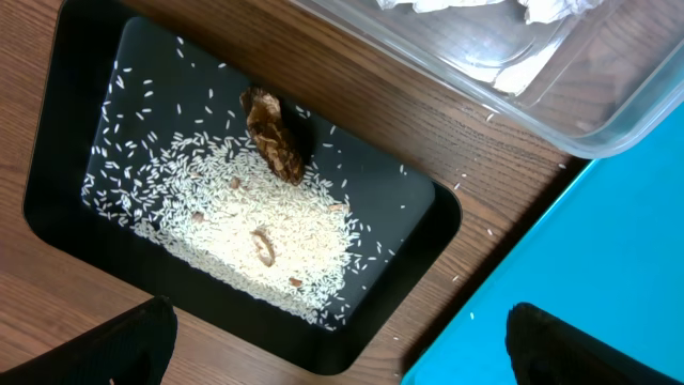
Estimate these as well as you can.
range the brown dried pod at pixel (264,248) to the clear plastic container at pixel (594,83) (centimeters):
26.3
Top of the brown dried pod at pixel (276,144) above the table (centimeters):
2.6
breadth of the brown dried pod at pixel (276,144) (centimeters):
2.4
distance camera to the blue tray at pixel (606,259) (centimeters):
26.1
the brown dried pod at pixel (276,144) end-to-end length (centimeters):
6.9
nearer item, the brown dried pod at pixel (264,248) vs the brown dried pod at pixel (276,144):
brown dried pod at pixel (276,144)
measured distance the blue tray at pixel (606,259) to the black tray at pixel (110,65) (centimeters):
39.3
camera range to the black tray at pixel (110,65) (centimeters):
24.5
